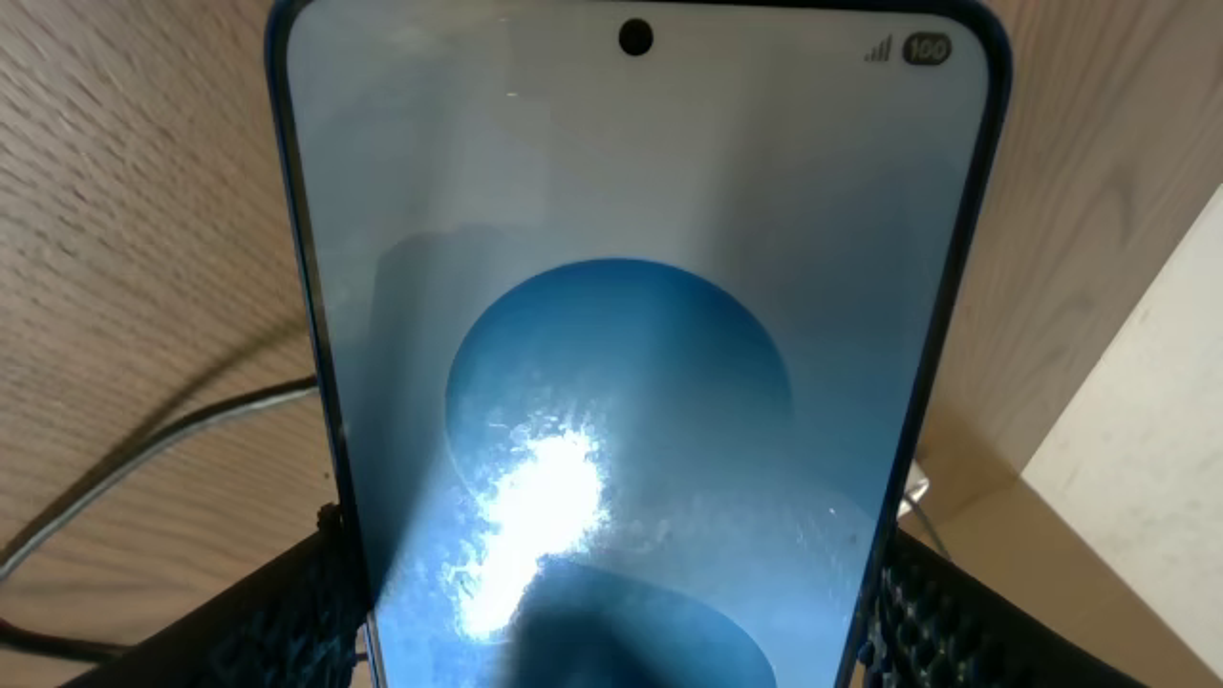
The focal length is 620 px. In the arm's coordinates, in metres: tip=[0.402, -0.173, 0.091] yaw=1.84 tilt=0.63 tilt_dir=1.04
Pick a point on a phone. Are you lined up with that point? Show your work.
Phone: pixel (635, 197)
Where the gripper would land if lowered vertically: (609, 564)
Gap right in the image ≈ 0.012 m
Gap up in the image ≈ 0.053 m
Image right, in the arm's axes = (cos(yaw), sin(yaw)) = (cos(1.84), sin(1.84)) = (-0.266, 0.964)
Image up, in the arm's axes = (-sin(yaw), cos(yaw)) = (-0.964, -0.266)
Move = gap right * image right + gap up * image up = 0.012 * (-0.266, 0.964) + 0.053 * (-0.964, -0.266) = (-0.054, -0.003) m
New position = tip + move = (0.402, -0.173) + (-0.054, -0.003) = (0.348, -0.176) m
Distance to move = sqrt((-0.054)^2 + (-0.003)^2) = 0.054 m
Lined up (within 0.02 m)? 0.054 >= 0.02, so no
